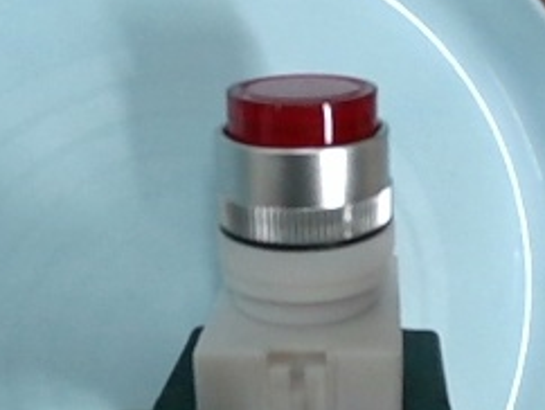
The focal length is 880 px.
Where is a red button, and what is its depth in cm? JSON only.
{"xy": [278, 111], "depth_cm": 13.4}
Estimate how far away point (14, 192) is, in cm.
14.9
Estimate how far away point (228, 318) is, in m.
0.14
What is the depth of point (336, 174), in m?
0.14
